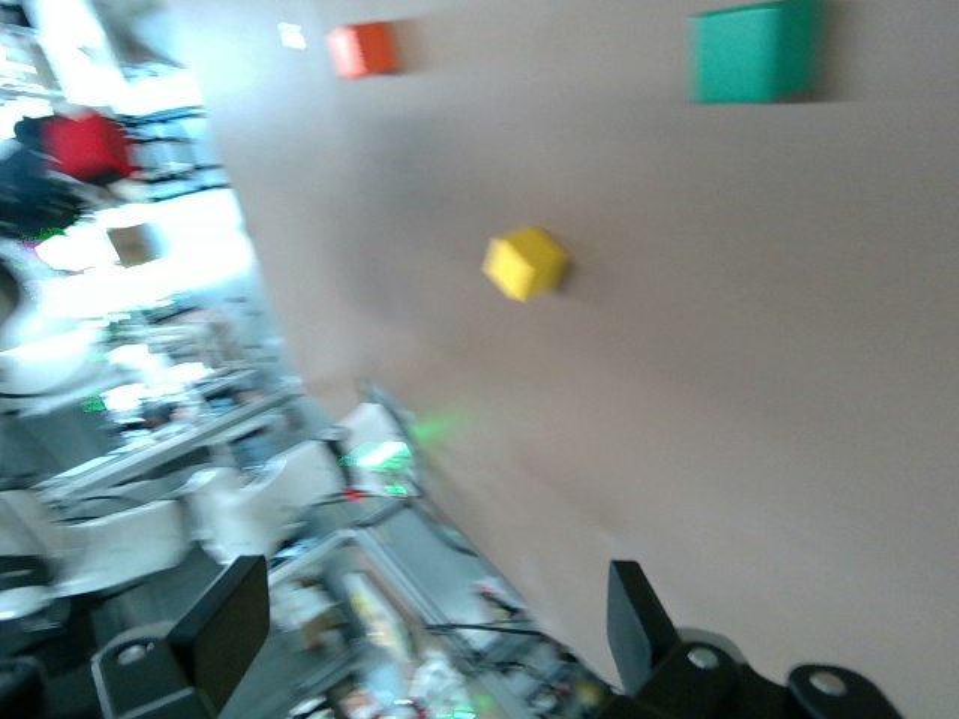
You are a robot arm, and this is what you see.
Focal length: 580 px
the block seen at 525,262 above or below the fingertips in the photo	above
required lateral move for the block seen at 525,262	right
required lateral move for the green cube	right
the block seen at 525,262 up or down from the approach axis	up
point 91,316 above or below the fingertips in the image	above
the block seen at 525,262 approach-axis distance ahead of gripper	40.8 centimeters
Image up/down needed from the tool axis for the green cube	up
